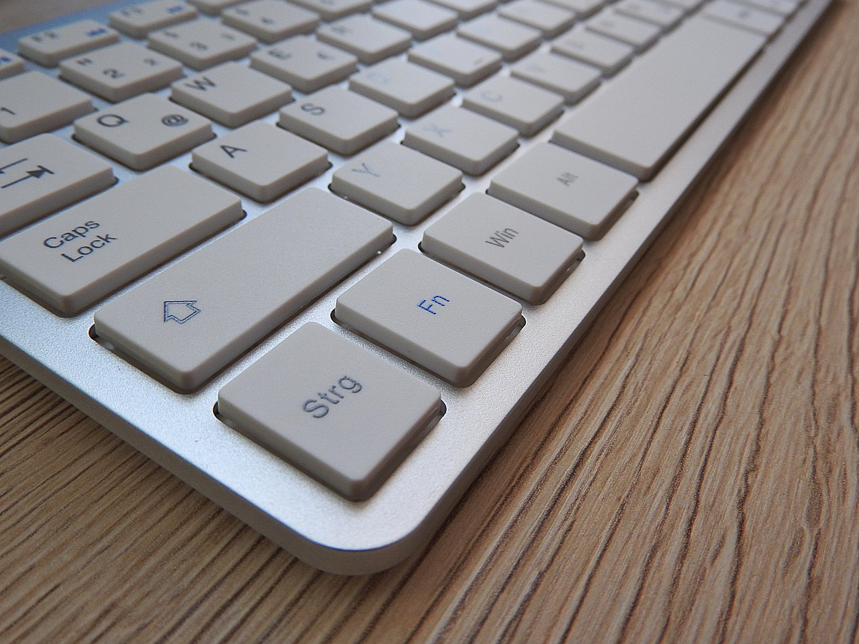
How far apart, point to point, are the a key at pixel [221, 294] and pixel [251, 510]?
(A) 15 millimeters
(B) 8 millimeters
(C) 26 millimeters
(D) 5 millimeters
(C) 26 millimeters
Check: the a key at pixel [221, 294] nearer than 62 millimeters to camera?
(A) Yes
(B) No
(B) No
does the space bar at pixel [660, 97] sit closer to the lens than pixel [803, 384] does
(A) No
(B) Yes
(A) No
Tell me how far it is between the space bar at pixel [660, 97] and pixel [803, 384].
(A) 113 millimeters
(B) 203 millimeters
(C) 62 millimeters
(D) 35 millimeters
(C) 62 millimeters
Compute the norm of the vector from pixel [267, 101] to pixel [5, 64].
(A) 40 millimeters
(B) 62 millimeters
(A) 40 millimeters
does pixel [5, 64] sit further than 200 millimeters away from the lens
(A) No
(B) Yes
(A) No
